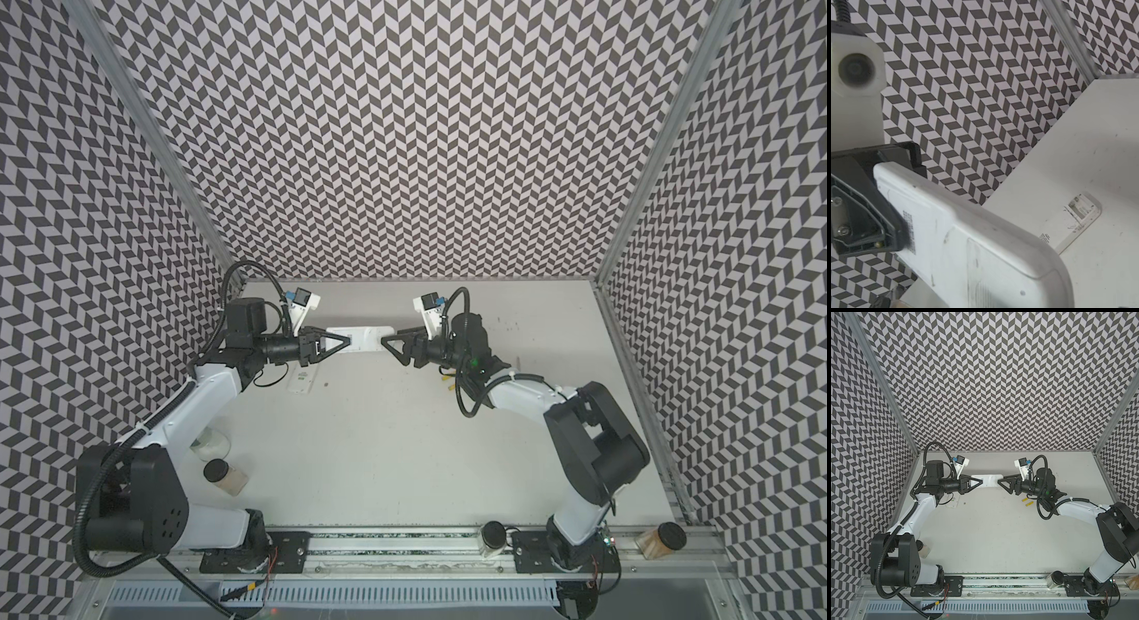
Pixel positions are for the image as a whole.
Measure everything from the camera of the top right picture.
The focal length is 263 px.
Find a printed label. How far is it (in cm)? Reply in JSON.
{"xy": [908, 232], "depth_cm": 14.8}
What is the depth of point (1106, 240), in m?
0.349
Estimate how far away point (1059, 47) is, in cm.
68.2
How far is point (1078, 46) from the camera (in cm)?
64.6
